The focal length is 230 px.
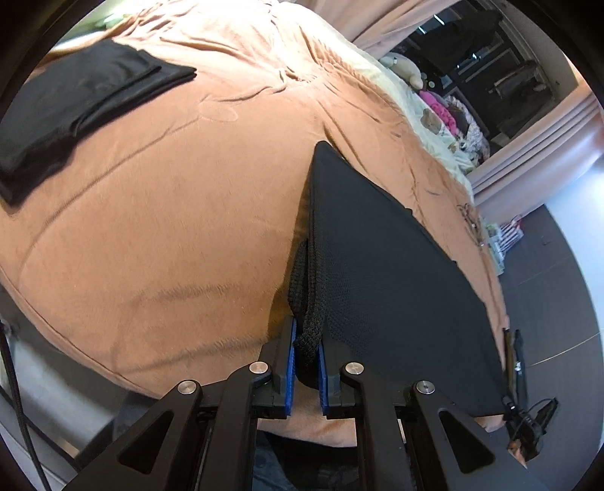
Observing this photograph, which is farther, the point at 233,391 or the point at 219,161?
the point at 219,161

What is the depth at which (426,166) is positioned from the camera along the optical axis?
0.77m

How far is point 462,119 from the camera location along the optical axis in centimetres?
125.7

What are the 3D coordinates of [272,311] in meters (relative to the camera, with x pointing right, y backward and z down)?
(-0.023, -0.170, 0.038)

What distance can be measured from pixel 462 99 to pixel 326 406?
2813mm

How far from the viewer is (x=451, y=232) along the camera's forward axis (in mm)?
598

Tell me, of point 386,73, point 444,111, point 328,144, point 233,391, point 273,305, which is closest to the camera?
point 233,391

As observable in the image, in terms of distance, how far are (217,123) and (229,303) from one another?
0.677ft

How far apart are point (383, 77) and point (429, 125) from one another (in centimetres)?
80.4

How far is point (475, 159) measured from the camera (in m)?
1.41

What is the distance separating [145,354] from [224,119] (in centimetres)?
25.6

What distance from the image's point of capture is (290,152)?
0.899ft

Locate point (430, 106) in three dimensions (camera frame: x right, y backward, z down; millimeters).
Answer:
(947, -1252, -1146)

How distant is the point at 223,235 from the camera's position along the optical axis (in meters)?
0.17

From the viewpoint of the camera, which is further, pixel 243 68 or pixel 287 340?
pixel 243 68

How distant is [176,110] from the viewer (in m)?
0.19

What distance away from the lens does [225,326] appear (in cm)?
14.5

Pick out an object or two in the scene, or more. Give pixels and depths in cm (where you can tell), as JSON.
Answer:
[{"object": "black mesh garment", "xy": [393, 287]}, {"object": "orange blanket", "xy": [159, 234], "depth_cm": 14.1}]
